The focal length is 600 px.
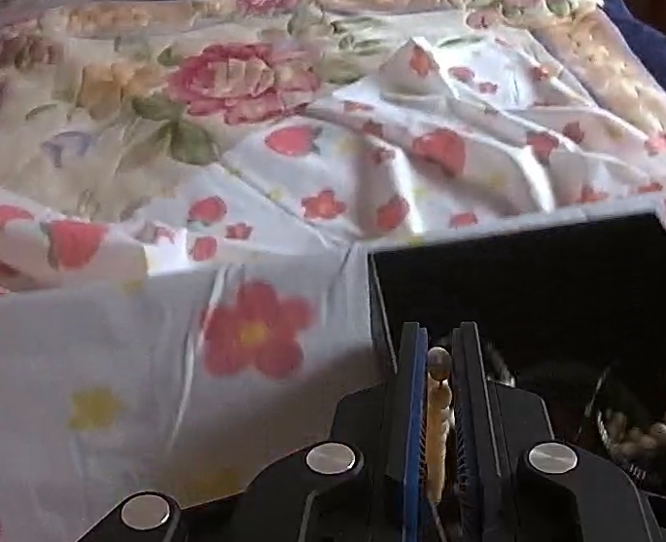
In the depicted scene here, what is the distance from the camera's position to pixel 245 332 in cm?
27.5

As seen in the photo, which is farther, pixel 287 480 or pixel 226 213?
pixel 226 213

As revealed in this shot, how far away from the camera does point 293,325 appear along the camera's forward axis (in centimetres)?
27.7

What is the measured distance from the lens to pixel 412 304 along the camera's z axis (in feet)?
0.780

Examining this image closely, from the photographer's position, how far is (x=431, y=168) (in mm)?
741

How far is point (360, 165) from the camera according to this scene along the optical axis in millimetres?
761

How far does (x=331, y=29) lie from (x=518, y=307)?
927 millimetres

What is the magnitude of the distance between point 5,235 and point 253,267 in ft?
1.400

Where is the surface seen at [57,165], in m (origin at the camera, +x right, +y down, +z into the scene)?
(-0.399, -0.135, 0.784)

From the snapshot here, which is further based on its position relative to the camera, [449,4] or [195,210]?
[449,4]

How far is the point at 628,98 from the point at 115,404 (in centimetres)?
88.7

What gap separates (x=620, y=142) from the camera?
711 millimetres

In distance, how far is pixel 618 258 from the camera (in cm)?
23.5

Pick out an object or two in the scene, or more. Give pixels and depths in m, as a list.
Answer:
- black jewelry box (540, 280): 0.240 m

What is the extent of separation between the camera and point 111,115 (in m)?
0.880

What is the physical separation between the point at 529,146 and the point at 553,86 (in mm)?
201

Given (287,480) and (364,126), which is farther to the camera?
(364,126)

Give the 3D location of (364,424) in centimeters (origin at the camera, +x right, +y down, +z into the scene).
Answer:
(0.4, 2.5, 9.5)
